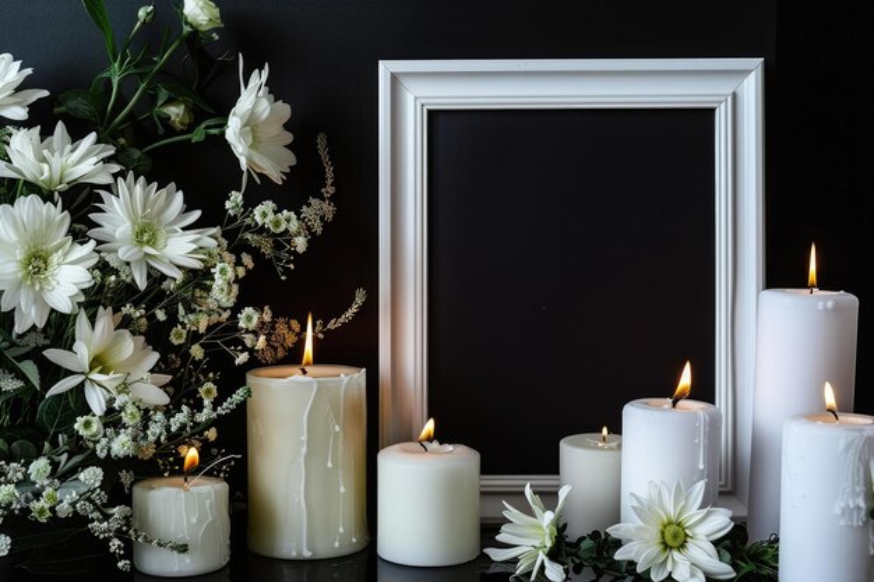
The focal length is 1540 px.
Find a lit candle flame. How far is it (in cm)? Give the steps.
Pixel: (307, 344)
Endpoints: (306, 364), (310, 313)
Span in the image = sqrt((310 - 306)^2 + (364 - 313)^2) = 51 px
Physical span ≈ 3.8 cm
Depth = focal length * physical span / span in the image = 1540 * 3.8 / 51 = 114.7 cm
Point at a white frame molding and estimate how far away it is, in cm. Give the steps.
Pixel: (571, 92)
Endpoints: (383, 226), (760, 201)
Span in the image = sqrt((760 - 383)^2 + (226 - 201)^2) = 378 px
Physical span ≈ 28.6 cm
Depth = focal length * physical span / span in the image = 1540 * 28.6 / 378 = 116.5 cm
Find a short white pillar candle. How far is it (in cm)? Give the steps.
Pixel: (427, 504)
Endpoints: (425, 444), (430, 564)
Span in the image = sqrt((430 - 425)^2 + (564 - 444)^2) = 120 px
Physical span ≈ 8.3 cm
Depth = focal length * physical span / span in the image = 1540 * 8.3 / 120 = 106.5 cm
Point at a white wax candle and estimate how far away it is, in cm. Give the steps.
Pixel: (796, 378)
Endpoints: (751, 538), (821, 292)
Span in the image = sqrt((821 - 751)^2 + (538 - 292)^2) = 256 px
Physical span ≈ 17.6 cm
Depth = focal length * physical span / span in the image = 1540 * 17.6 / 256 = 105.9 cm
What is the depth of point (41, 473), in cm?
99.8
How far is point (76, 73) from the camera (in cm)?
116.9
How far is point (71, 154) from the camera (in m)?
1.032
